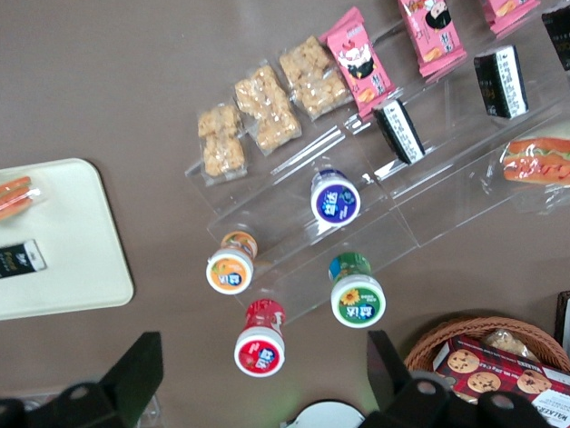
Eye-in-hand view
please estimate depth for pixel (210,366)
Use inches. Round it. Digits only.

26

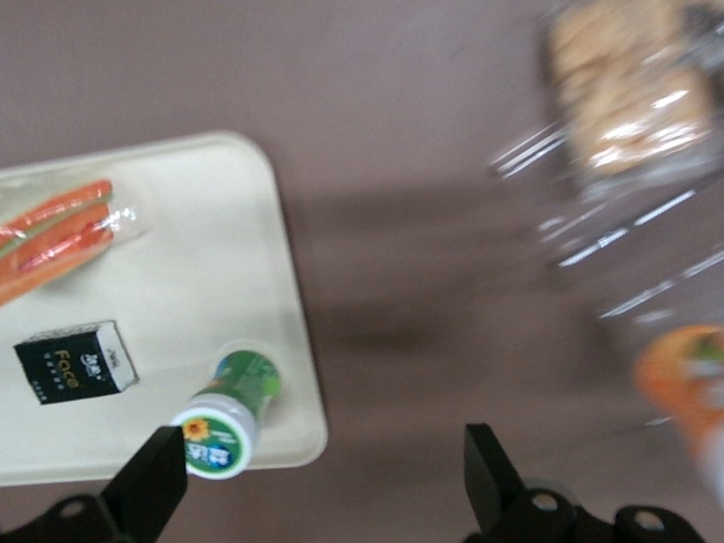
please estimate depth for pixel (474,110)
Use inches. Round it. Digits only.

12

